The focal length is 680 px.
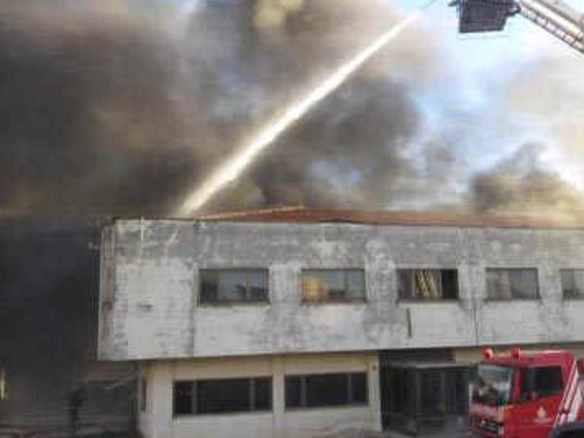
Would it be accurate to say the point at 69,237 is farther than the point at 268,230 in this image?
Yes

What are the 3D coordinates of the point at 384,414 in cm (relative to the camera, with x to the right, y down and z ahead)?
(301, 633, 2177)

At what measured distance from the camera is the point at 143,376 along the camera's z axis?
73.7 feet

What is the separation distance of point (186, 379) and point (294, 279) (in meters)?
4.22

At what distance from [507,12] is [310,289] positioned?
980 centimetres

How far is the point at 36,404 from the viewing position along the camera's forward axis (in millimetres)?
36348

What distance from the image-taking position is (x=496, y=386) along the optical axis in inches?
479

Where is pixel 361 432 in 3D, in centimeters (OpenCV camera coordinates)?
(212, 646, 2041)

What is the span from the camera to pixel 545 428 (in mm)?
11449

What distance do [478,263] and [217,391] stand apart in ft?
30.0

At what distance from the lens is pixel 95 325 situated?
3813 cm

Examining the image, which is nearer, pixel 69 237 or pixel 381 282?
pixel 381 282

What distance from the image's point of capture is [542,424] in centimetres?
1147

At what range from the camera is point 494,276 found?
2184 cm

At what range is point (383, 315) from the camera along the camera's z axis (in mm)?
20791

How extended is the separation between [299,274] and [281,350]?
2.32 meters

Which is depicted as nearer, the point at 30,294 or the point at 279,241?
the point at 279,241

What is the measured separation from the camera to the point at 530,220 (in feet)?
90.5

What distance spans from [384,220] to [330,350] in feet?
21.5

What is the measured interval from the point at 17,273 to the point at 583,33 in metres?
31.4

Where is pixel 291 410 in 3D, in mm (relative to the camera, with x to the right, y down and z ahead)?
(1, 5700, 20252)
